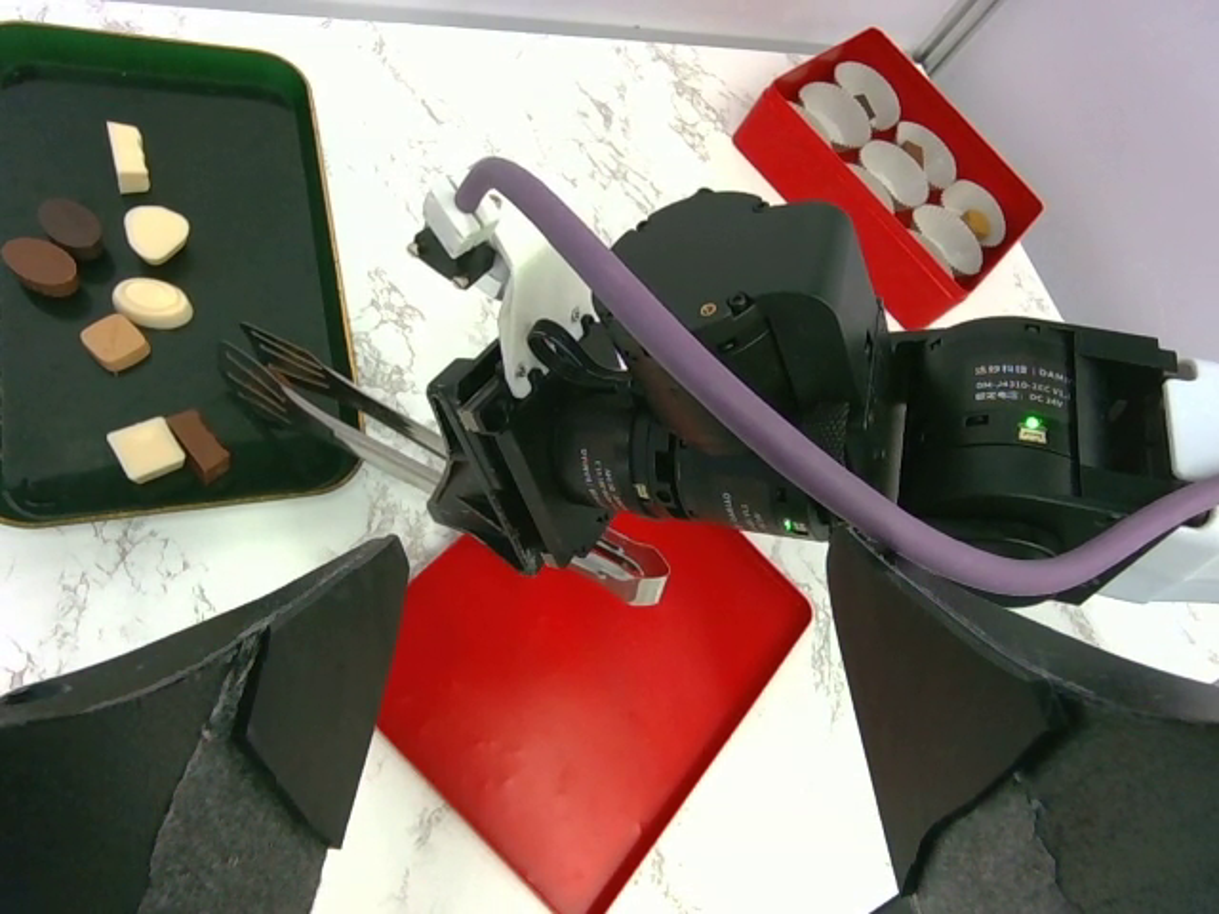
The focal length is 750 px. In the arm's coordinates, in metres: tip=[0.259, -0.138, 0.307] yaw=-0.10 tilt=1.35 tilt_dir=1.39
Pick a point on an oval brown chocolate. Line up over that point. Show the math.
Oval brown chocolate: pixel (69, 223)
Where the gripper would land: (420, 719)
Error right in the picture ~ -0.221 m
Error up in the picture ~ 0.244 m
Picture right, in the arm's axes = (cos(yaw), sin(yaw)) = (cos(-0.10), sin(-0.10)) = (0.995, -0.100)
Picture up, in the arm's axes = (-sin(yaw), cos(yaw)) = (0.100, 0.995)
Move = error right * picture right + error up * picture up = -0.221 * (0.995, -0.100) + 0.244 * (0.100, 0.995) = (-0.195, 0.265) m
Goal = tip + move = (0.259, -0.138) + (-0.195, 0.265) = (0.064, 0.127) m
Length of the move = sqrt((-0.195)**2 + 0.265**2) = 0.329 m
Already lined up (within 0.02 m)? 0.329 >= 0.02, so no
